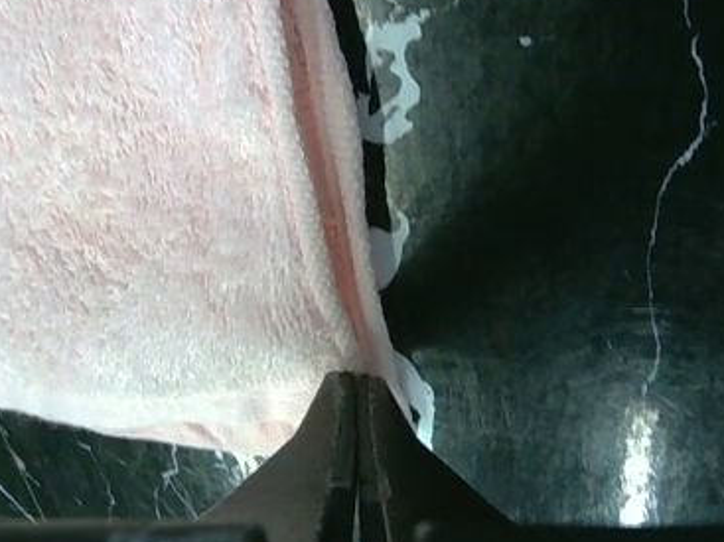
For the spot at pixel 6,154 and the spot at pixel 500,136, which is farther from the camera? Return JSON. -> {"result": "spot at pixel 6,154"}
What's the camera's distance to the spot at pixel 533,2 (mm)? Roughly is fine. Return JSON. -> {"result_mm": 111}
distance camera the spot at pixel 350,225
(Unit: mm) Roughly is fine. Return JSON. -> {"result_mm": 136}
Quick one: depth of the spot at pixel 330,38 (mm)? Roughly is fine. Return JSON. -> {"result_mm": 121}
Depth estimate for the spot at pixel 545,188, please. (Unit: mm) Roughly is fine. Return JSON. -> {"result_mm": 125}
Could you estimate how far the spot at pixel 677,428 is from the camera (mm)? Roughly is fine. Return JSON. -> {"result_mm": 141}
